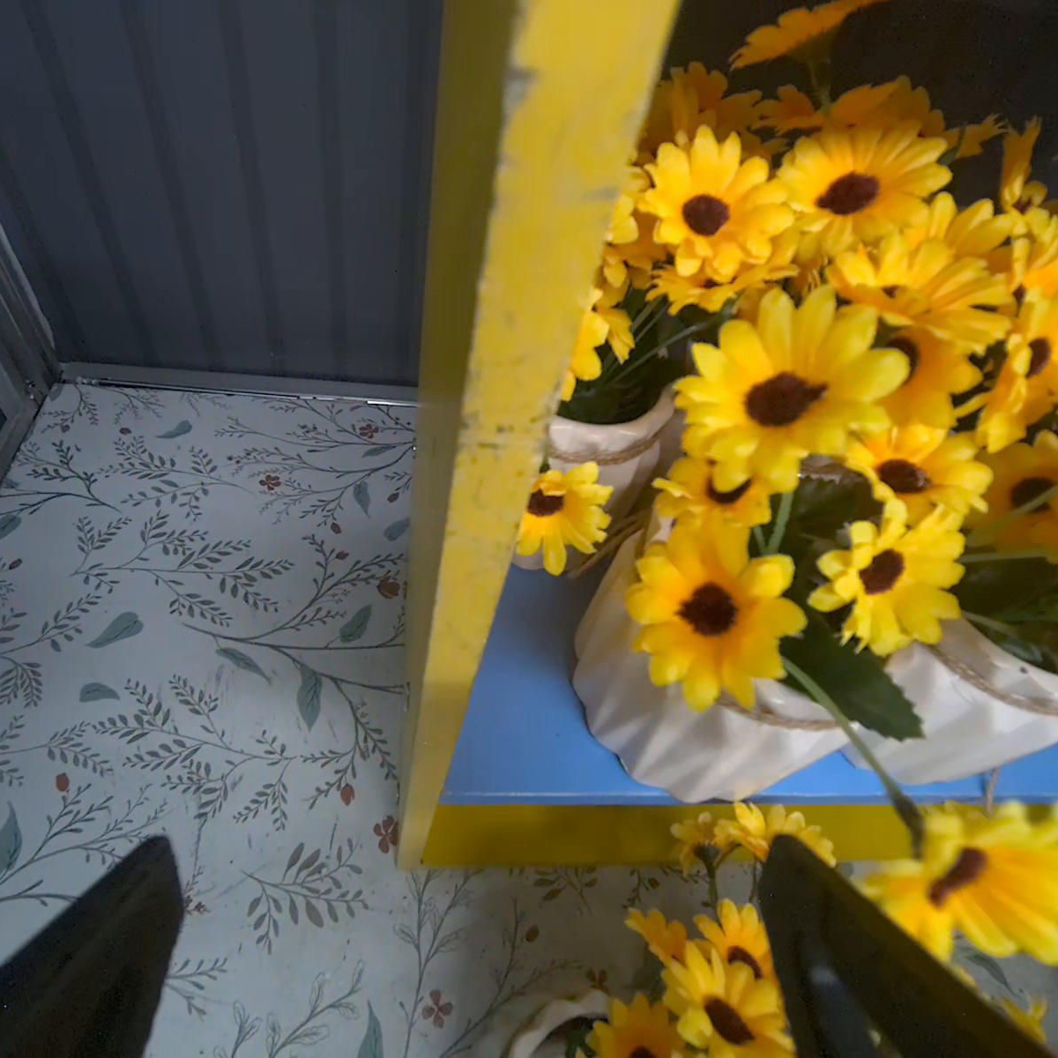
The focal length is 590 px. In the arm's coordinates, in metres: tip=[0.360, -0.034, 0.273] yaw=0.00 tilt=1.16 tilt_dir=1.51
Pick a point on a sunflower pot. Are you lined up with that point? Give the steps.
Sunflower pot: pixel (717, 755)
Spot straight below the gripper: (399, 988)
Error right in the picture: about 0.088 m
Error up in the picture: about 0.045 m
Picture right, in the arm's axes = (cos(yaw), sin(yaw)) = (cos(0.00), sin(0.00)) = (1.000, 0.000)
Picture up, in the arm's axes = (-sin(yaw), cos(yaw)) = (0.000, 1.000)
Move = error right * picture right + error up * picture up = 0.088 * (1.000, 0.000) + 0.045 * (0.000, 1.000) = (0.088, 0.045) m
New position = tip + move = (0.360, -0.034) + (0.088, 0.045) = (0.448, 0.011) m
Distance to move = sqrt(0.088^2 + 0.045^2) = 0.099 m
Lined up (within 0.02 m)? 0.099 >= 0.02, so no
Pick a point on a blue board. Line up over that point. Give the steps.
Blue board: pixel (529, 755)
Spot straight below the gripper: (399, 988)
Error right in the picture: about 0.038 m
Error up in the picture: about 0.058 m
Picture right, in the arm's axes = (cos(yaw), sin(yaw)) = (cos(0.00), sin(0.00)) = (1.000, 0.000)
Picture up, in the arm's axes = (-sin(yaw), cos(yaw)) = (0.000, 1.000)
Move = error right * picture right + error up * picture up = 0.038 * (1.000, 0.000) + 0.058 * (0.000, 1.000) = (0.038, 0.058) m
New position = tip + move = (0.360, -0.034) + (0.038, 0.058) = (0.398, 0.024) m
Distance to move = sqrt(0.038^2 + 0.058^2) = 0.069 m
Lined up to begin with (within 0.02 m)? 0.069 >= 0.02, so no
